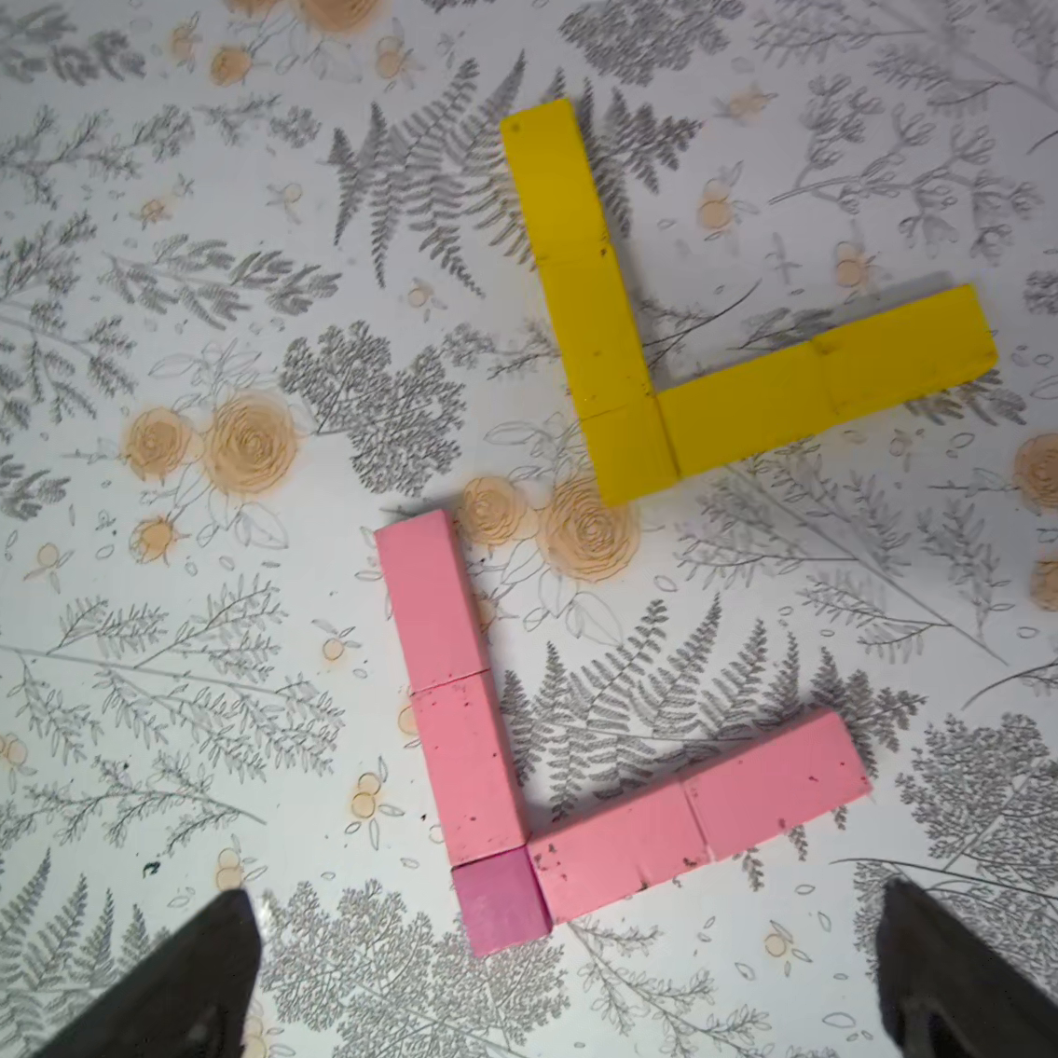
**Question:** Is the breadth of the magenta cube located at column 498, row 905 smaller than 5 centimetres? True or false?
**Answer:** True.

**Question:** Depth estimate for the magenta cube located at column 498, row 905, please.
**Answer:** ~22.9 centimetres.

